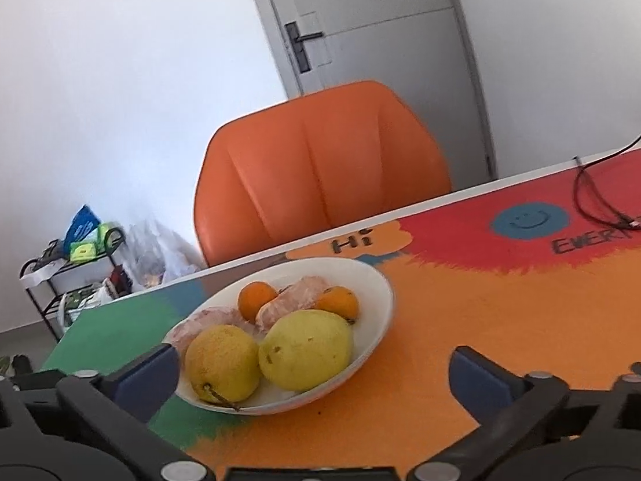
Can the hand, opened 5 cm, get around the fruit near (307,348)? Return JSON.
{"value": false}
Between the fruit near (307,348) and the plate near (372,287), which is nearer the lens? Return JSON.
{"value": "fruit"}
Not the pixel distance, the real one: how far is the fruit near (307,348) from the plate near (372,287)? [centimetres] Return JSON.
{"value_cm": 11.1}
